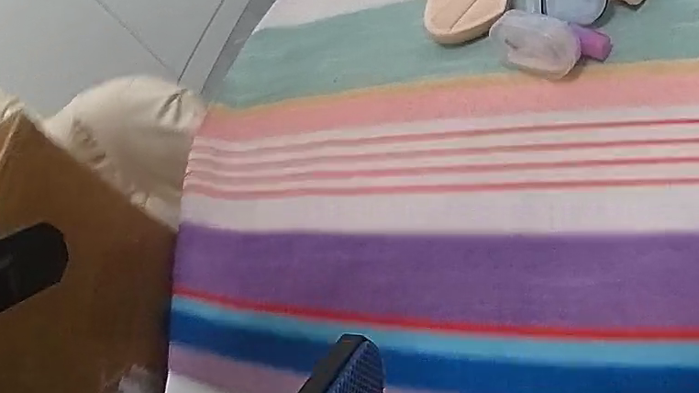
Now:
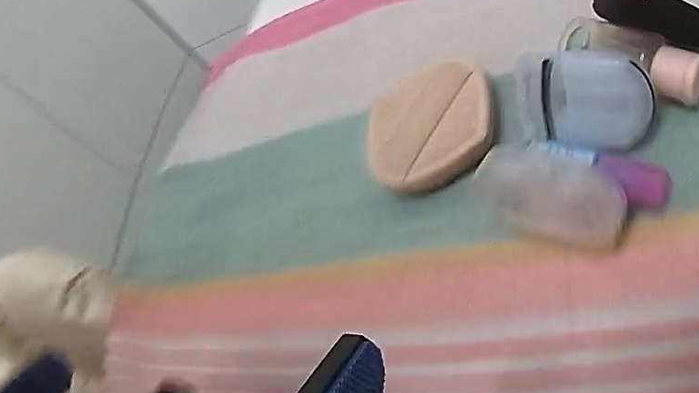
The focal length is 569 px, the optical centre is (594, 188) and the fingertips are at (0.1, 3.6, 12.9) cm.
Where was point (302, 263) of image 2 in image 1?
[366, 86]
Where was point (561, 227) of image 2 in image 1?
[540, 60]
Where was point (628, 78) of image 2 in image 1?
out of view
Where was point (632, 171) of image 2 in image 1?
[587, 33]
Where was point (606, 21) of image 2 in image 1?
out of view
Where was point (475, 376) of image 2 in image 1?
[475, 147]
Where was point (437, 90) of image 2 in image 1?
out of view
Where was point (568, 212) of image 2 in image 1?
[545, 48]
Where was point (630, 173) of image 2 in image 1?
[586, 34]
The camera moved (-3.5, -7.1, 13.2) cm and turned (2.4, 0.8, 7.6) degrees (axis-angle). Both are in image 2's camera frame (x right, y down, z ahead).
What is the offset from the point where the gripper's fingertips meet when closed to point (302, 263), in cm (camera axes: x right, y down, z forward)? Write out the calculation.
Same point in image 1: (366, 86)
Lens distortion: too large to triangulate
Depth by eye ≈ 24.5 cm
Right of the camera ≈ -14.0 cm
Down from the camera ≈ 3.6 cm
From the fingertips = (right, down, depth) − fingertips = (-14.0, 3.6, 24.5) − (0.1, 3.6, 12.9) = (-14.1, 0.0, 11.6) cm
Between the fingers? no
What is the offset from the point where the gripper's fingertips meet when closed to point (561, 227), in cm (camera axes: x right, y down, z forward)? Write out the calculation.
Same point in image 1: (540, 60)
Lens distortion: small
Without the rotation = (540, 60) rotated by (-2.4, -0.8, -7.6) degrees = (518, 93)
Parallax in y = 93 − 227 = -134 px
Pixels from centre = 93 − 188 = -95 px
Depth = (focal length × move down − pixels from centre × move ahead) ÷ parallax = (569 × (-7.1) − (-95) × 13.2) ÷ (-134) = (-4039.9 − (-1254)) ÷ (-134) = -2785.9 ÷ (-134) = 20.8 cm
Right of the camera = (x − centre x) × depth ÷ focal length = (561 − 594) × 20.8 ÷ 569 = -1.2 cm
Down from the camera = (y − centre y) × depth ÷ focal length = (227 − 188) × 20.8 ÷ 569 = 1.4 cm
From the fingertips = (right, down, depth) − fingertips = (-1.2, 1.4, 20.8) − (0.1, 3.6, 12.9) = (-1.3, -2.2, 7.9) cm
Between the fingers? no
